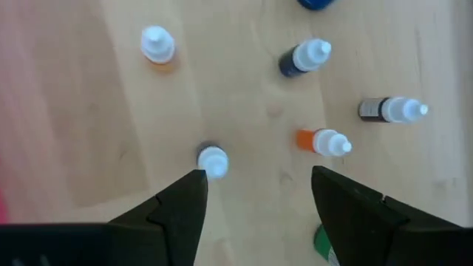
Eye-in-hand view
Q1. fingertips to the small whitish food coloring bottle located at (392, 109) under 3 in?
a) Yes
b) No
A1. b

